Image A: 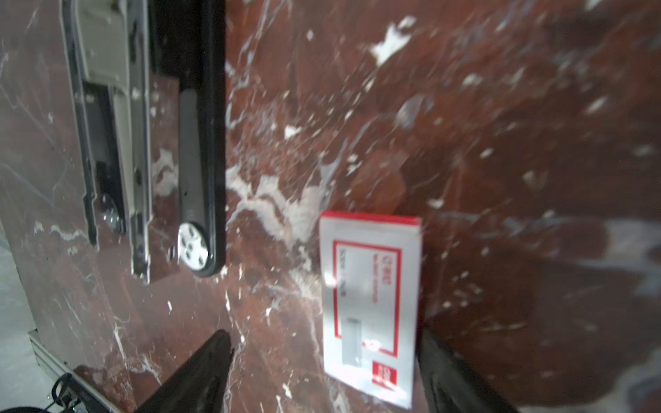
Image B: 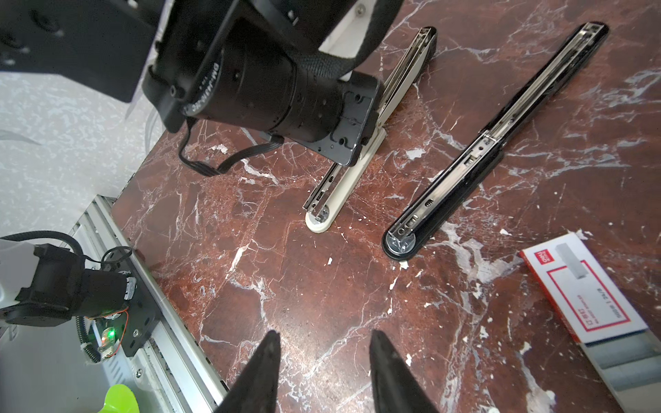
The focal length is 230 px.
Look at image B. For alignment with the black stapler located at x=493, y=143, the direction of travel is right.
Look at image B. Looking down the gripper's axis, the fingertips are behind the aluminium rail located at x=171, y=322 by one hundred seventy-three millimetres.
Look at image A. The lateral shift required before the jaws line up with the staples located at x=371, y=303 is twenty-one millimetres right.
